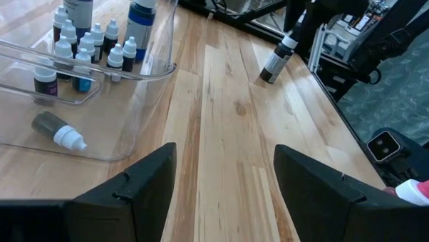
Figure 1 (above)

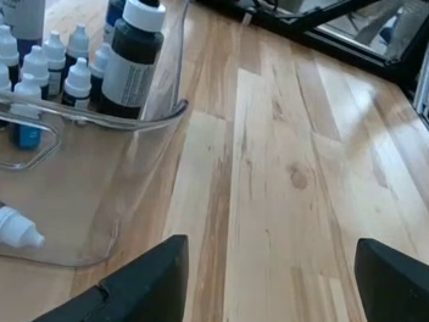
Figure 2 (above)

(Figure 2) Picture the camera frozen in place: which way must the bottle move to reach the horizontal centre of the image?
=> Right
